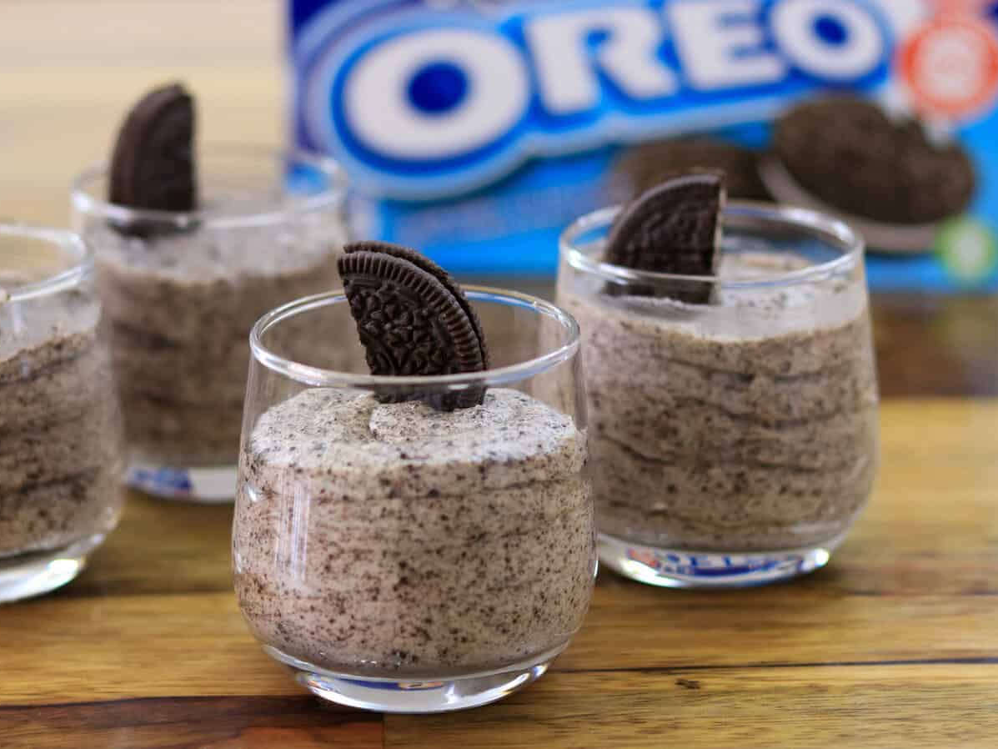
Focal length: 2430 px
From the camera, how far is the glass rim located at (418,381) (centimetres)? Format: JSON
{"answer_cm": 47.8}

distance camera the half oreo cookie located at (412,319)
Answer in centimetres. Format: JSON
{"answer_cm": 50.1}

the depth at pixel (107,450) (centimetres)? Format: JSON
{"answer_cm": 56.8}

